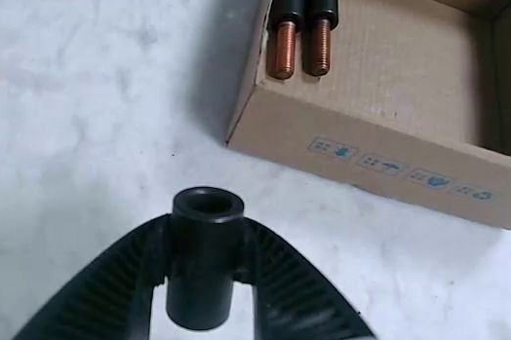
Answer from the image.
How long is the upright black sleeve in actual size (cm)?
Roughly 4.2cm.

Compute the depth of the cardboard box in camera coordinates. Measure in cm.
Roughly 18.9cm.

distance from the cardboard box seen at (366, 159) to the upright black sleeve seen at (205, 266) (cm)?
Roughly 10.0cm.

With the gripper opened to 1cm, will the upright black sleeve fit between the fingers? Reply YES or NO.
NO.

